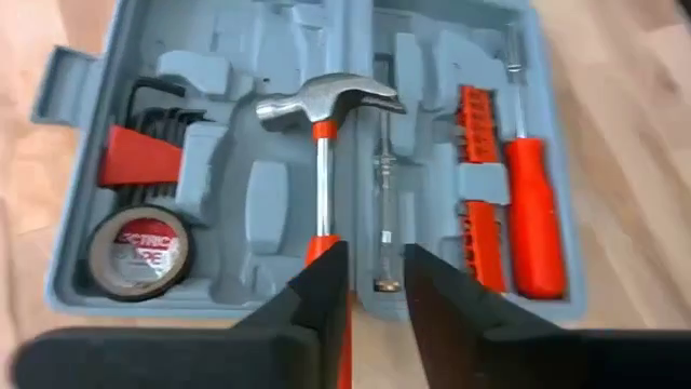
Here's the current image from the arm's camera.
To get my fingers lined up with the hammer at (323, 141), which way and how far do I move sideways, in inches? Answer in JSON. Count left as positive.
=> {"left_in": 0.9}
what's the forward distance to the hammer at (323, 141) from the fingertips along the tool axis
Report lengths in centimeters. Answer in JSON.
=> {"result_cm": 7.3}
